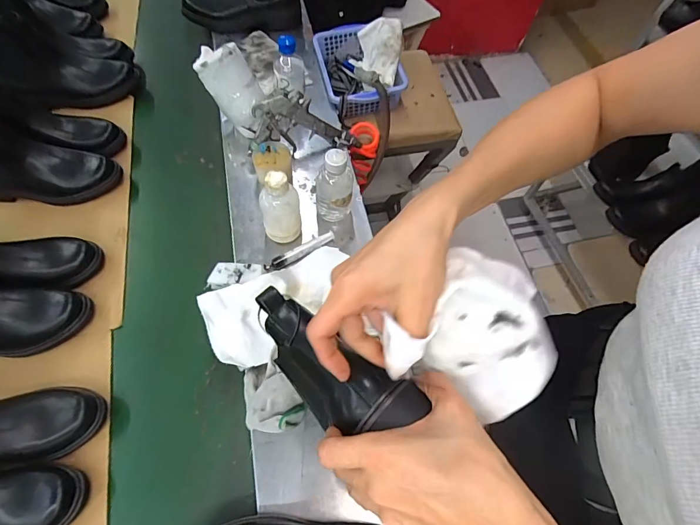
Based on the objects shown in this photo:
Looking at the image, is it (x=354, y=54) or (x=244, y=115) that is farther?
(x=354, y=54)

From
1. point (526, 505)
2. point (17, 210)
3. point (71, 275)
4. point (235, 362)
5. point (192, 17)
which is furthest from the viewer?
point (192, 17)

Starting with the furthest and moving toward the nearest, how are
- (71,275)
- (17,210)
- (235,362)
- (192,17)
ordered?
(192,17)
(17,210)
(71,275)
(235,362)

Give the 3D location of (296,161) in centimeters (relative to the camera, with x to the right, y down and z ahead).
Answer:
(-10.4, -19.9, 73.8)

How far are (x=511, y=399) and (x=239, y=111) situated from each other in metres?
0.637

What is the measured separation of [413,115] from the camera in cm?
85.3

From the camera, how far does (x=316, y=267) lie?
1.965 feet

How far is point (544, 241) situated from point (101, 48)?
1.596 meters

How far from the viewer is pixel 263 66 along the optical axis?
81.5 cm

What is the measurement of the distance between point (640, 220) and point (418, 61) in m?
0.832

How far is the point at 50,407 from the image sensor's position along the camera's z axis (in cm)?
48.1

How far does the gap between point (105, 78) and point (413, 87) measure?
0.658 metres

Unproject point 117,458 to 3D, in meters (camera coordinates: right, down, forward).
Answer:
(-0.311, 0.262, 0.503)

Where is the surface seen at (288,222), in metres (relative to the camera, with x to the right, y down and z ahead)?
(-0.093, -0.060, 0.572)

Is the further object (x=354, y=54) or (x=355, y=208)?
(x=354, y=54)

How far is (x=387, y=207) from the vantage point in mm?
1583

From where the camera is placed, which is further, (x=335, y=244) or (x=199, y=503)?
(x=335, y=244)

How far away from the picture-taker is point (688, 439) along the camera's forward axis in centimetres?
18.6

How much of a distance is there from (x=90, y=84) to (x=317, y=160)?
1.641ft

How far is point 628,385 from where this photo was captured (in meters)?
0.277

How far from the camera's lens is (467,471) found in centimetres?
21.9

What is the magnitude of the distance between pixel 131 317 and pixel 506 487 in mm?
572

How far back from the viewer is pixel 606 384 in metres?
0.296
